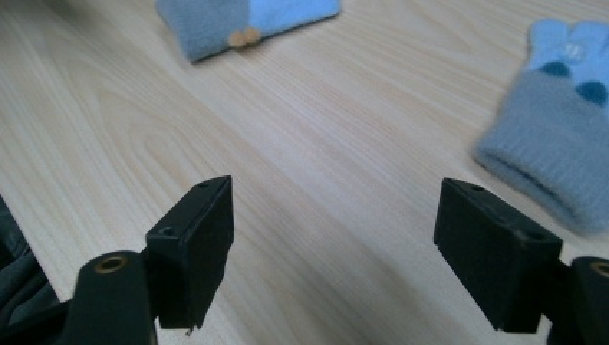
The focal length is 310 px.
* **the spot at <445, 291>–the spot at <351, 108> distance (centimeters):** 9.8
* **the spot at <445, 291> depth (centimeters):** 12.1
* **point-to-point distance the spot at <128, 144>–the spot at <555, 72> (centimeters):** 22.2
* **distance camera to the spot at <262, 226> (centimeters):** 14.0
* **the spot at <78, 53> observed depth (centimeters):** 20.8
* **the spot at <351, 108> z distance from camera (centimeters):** 16.8
